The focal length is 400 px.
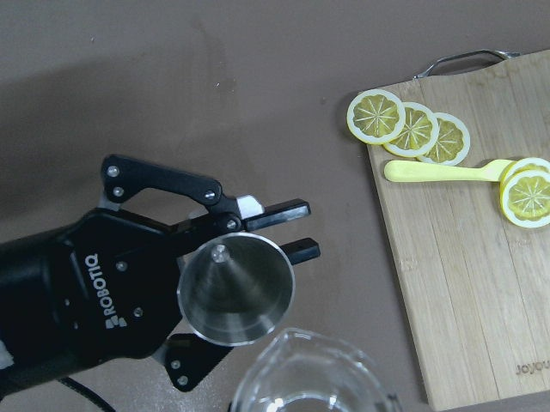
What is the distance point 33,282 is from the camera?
0.529 feet

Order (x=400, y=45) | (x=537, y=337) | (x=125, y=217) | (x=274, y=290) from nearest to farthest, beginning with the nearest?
(x=274, y=290) → (x=125, y=217) → (x=537, y=337) → (x=400, y=45)

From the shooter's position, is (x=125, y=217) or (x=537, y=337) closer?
(x=125, y=217)

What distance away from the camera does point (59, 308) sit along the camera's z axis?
0.163m

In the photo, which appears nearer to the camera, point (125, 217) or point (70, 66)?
point (125, 217)

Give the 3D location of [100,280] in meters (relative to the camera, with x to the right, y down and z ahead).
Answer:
(-0.078, 0.033, 0.175)

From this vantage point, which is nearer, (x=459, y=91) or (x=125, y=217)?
(x=125, y=217)

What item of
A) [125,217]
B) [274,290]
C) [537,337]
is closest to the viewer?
[274,290]

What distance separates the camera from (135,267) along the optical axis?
0.177m

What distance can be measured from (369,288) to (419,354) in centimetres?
7.9

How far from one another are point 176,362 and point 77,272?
2.40 inches

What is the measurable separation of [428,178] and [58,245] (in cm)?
34.1

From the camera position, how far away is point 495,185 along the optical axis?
0.402m

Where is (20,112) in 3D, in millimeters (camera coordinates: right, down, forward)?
(-295, -107, 457)

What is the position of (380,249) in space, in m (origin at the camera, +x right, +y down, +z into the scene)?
(0.110, 0.047, 0.419)

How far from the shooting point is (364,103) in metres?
0.414

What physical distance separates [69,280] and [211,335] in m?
0.071

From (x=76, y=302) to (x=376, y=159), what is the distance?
321mm

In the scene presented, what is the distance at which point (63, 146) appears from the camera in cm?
45.0

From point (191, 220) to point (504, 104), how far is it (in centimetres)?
36.9

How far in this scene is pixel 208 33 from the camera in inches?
17.84

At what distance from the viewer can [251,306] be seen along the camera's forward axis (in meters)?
0.158

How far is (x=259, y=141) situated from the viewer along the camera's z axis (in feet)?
1.436
